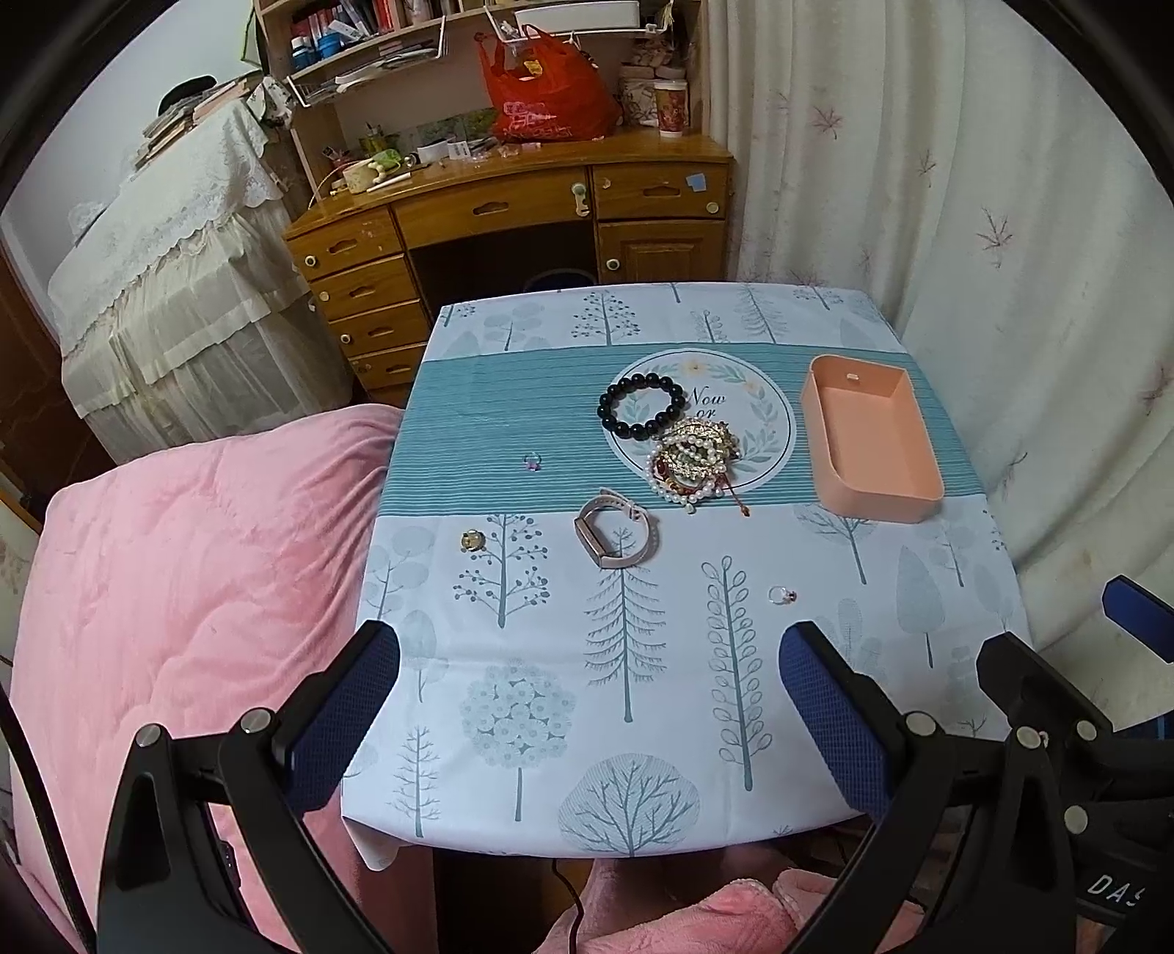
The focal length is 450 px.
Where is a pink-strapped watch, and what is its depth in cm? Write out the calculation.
Pixel: (609, 498)
Endpoints: (591, 557), (640, 506)
Size in the image = √((640 - 591)² + (557 - 506)²) = 71 px
Real size ≈ 6.3 cm
Distance from the camera = focal length × real size / size in the image = 450 × 6.3 / 71 = 39.9 cm
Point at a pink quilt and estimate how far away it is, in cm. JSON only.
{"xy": [250, 577], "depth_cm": 54.5}
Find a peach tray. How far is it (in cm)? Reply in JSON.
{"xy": [874, 465], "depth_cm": 40.1}
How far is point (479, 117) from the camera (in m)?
1.07
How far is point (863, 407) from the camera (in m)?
0.44
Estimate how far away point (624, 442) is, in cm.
44.6
